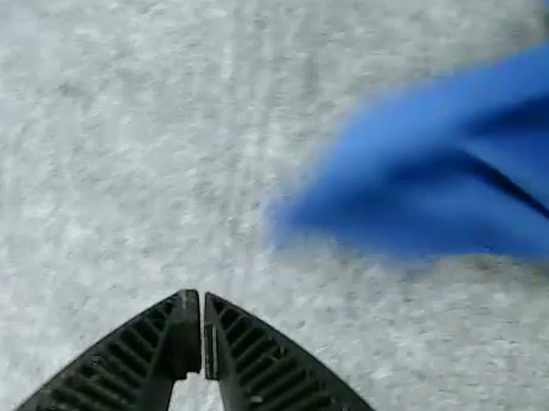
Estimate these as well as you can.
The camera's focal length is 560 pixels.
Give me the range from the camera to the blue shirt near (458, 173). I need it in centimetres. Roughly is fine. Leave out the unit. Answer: 21
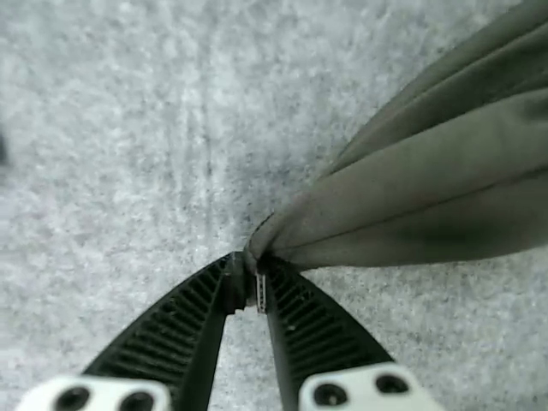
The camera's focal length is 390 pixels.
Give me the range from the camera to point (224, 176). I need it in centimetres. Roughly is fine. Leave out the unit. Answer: 12
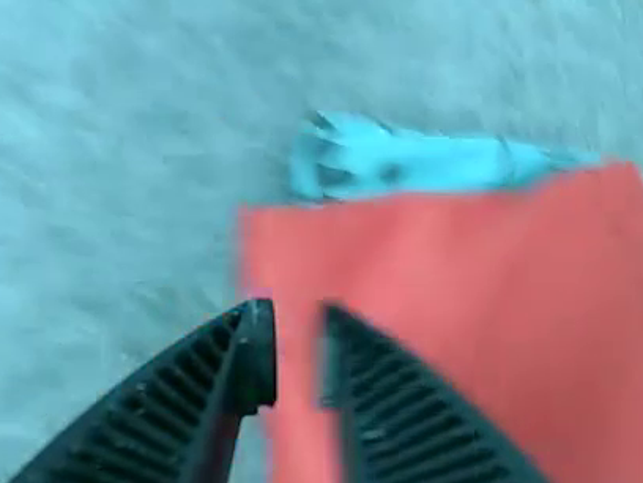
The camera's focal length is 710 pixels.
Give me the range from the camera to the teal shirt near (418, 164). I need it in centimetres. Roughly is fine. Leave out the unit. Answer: 28
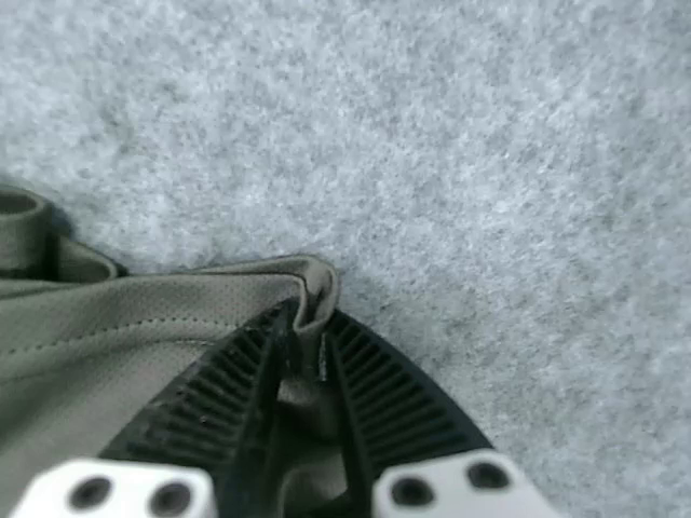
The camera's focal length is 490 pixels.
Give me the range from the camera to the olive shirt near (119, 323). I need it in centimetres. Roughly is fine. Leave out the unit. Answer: 12
